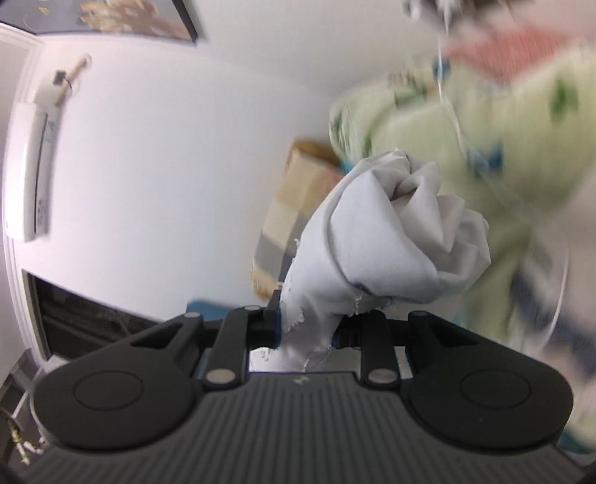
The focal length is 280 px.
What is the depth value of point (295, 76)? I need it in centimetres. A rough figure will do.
113 cm.
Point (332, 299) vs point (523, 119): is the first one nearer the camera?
Yes.
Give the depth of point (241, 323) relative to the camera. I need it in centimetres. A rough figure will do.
9 cm.
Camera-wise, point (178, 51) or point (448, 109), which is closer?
Point (448, 109).
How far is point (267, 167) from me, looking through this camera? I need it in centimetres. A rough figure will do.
139 cm.
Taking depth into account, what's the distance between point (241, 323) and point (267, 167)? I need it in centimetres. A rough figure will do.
136 cm.
